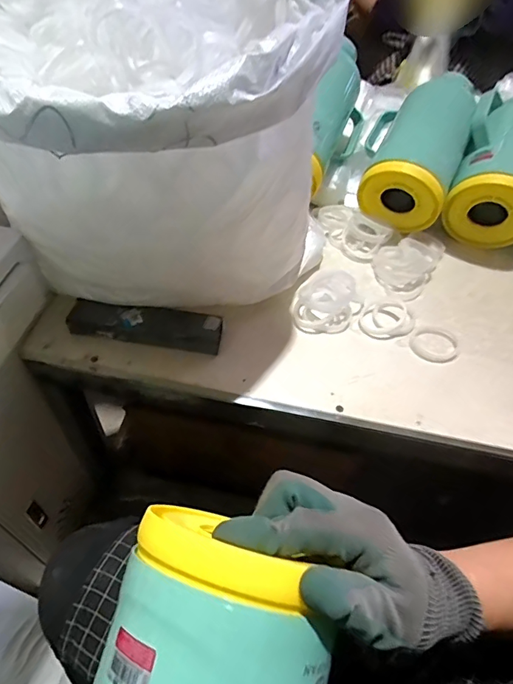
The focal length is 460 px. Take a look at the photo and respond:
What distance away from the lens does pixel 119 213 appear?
44.2 cm

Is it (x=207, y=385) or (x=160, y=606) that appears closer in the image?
(x=160, y=606)

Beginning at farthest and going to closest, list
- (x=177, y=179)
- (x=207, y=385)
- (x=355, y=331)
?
(x=355, y=331), (x=207, y=385), (x=177, y=179)

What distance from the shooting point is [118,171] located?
0.402 metres

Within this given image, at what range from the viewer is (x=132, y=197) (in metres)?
0.425

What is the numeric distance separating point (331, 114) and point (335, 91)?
0.033 m

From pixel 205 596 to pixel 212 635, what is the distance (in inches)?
0.72

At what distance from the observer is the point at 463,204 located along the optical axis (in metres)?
0.845

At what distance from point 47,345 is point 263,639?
1.565 feet

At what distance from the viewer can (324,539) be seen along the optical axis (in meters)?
0.261

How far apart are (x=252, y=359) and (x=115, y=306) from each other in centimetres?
19.6

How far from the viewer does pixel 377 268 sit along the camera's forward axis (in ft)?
2.534

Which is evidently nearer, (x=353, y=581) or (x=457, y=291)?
(x=353, y=581)

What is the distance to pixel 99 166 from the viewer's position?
40.0 cm

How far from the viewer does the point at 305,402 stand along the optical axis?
1.912 feet

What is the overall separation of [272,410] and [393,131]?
0.546 m

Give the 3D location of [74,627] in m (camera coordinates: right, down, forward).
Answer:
(-0.151, 0.237, 0.369)

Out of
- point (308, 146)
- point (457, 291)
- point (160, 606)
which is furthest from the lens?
point (457, 291)

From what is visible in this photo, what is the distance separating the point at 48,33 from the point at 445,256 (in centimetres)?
67.8

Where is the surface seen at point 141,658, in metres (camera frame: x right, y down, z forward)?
(-0.059, 0.164, 0.232)

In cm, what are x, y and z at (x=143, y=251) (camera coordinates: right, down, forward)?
(-12.1, -9.6, 48.9)

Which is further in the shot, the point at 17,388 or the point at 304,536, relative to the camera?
the point at 17,388

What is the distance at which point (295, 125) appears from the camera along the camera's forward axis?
454 millimetres
